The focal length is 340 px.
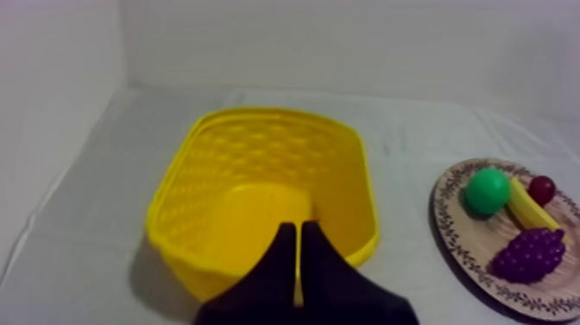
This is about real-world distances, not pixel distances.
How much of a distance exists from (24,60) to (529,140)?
3.166 ft

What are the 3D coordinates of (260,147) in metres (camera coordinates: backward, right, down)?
(-0.433, -0.039, -0.023)

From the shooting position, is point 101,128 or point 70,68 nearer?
point 70,68

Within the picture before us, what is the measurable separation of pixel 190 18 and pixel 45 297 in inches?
22.15

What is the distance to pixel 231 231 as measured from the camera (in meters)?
0.39

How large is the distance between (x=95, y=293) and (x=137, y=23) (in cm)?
54.9

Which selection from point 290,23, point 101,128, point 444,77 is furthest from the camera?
point 444,77

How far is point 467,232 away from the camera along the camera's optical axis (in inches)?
15.77

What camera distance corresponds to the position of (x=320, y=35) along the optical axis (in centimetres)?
63.8

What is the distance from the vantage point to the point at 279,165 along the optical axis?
44.8cm

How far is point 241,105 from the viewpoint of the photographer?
0.64m

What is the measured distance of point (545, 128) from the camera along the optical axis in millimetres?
686

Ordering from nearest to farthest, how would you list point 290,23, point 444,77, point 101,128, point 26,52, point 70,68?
point 26,52 → point 70,68 → point 101,128 → point 290,23 → point 444,77

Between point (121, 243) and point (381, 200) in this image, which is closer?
point (121, 243)

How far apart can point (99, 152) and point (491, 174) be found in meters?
0.61

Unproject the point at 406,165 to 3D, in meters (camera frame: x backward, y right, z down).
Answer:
(-0.521, 0.190, 0.001)

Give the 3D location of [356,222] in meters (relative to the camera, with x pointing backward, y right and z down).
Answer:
(-0.315, 0.063, 0.055)

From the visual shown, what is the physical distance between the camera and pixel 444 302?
325mm

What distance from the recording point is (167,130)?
557 mm

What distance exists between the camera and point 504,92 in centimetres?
69.7

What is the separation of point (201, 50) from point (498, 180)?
59.8 centimetres

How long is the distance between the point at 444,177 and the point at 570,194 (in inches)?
12.33
